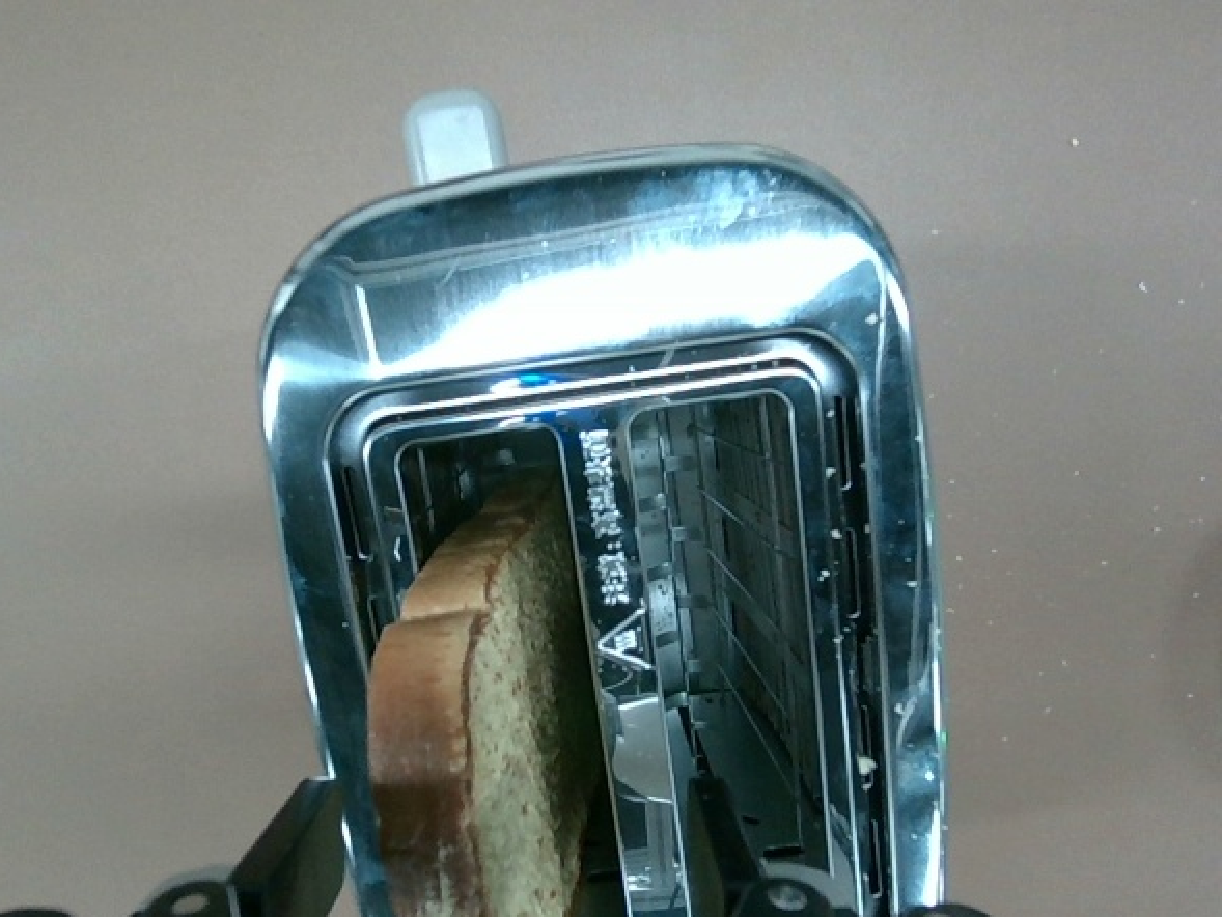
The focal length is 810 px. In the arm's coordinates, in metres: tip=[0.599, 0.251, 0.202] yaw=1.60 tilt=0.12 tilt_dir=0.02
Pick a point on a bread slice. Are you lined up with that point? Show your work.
Bread slice: at (486, 766)
Where the gripper would land: (514, 808)
Offset right in the picture ≈ -0.006 m
Offset up in the picture ≈ 0.012 m
Picture right, in the arm's axes = (cos(yaw), sin(yaw)) = (cos(1.60), sin(1.60)) = (-0.029, 1.000)
Picture up, in the arm's axes = (-sin(yaw), cos(yaw)) = (-1.000, -0.029)
Move = offset right × picture right + offset up × picture up = -0.006 × (-0.029, 1.000) + 0.012 × (-1.000, -0.029) = (-0.012, -0.006) m
New position = tip + move = (0.599, 0.251) + (-0.012, -0.006) = (0.587, 0.245) m
Length of the move = √((-0.012)² + (-0.006)²) = 0.013 m
Lined up (within 0.02 m)? 0.013 < 0.02, so yes
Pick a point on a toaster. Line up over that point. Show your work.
Toaster: at (667, 326)
Where the gripper would land: (514, 808)
Offset right in the picture ≈ 0.034 m
Offset up in the picture ≈ 0.096 m
Picture right, in the arm's axes = (cos(yaw), sin(yaw)) = (cos(1.60), sin(1.60)) = (-0.029, 1.000)
Picture up, in the arm's axes = (-sin(yaw), cos(yaw)) = (-1.000, -0.029)
Move = offset right × picture right + offset up × picture up = 0.034 × (-0.029, 1.000) + 0.096 × (-1.000, -0.029) = (-0.097, 0.031) m
New position = tip + move = (0.599, 0.251) + (-0.097, 0.031) = (0.502, 0.282) m
Length of the move = √((-0.097)² + 0.031²) = 0.102 m
Lined up to begin with (within 0.02 m)? 0.102 ≥ 0.02, so no
